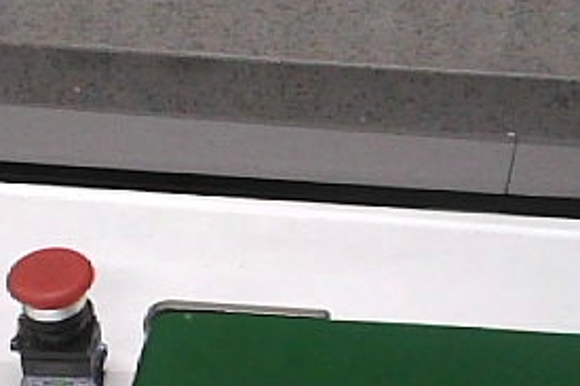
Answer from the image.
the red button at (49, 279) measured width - 3.7 centimetres
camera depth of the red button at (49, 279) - 46.6 centimetres
